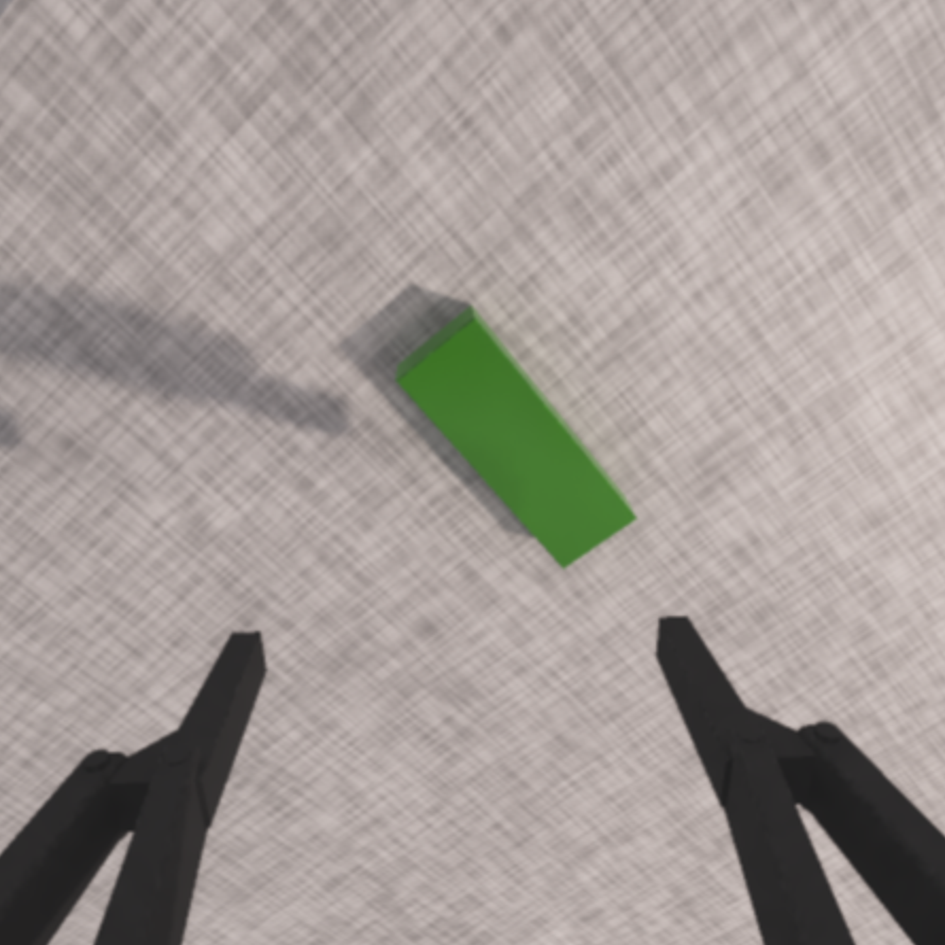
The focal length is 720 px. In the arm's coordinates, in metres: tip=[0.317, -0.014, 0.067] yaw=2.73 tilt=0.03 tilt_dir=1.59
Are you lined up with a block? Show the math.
Block: at (514, 438)
Where the gripper would land: (453, 494)
Error right in the picture ~ 0.019 m
Error up in the picture ~ 0.028 m
Picture right, in the arm's axes = (cos(yaw), sin(yaw)) = (cos(2.73), sin(2.73)) = (-0.916, 0.400)
Picture up, in the arm's axes = (-sin(yaw), cos(yaw)) = (-0.400, -0.916)
Move = error right * picture right + error up * picture up = 0.019 * (-0.916, 0.400) + 0.028 * (-0.400, -0.916) = (-0.029, -0.018) m
Goal = tip + move = (0.317, -0.014) + (-0.029, -0.018) = (0.288, -0.032) m
Distance to move = sqrt((-0.029)**2 + (-0.018)**2) = 0.034 m
Lined up (within 0.02 m)? 0.034 >= 0.02, so no
